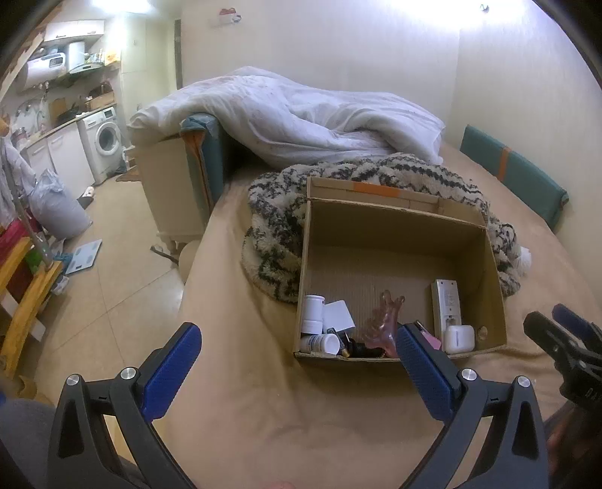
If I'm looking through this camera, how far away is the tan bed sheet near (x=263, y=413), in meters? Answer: 0.223
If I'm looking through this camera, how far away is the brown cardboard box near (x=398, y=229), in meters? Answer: 0.314
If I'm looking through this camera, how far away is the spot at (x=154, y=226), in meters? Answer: 1.216
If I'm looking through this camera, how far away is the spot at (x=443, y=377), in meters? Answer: 0.063
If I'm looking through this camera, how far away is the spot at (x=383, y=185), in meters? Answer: 0.484
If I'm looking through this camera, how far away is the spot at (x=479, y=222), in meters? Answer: 0.291
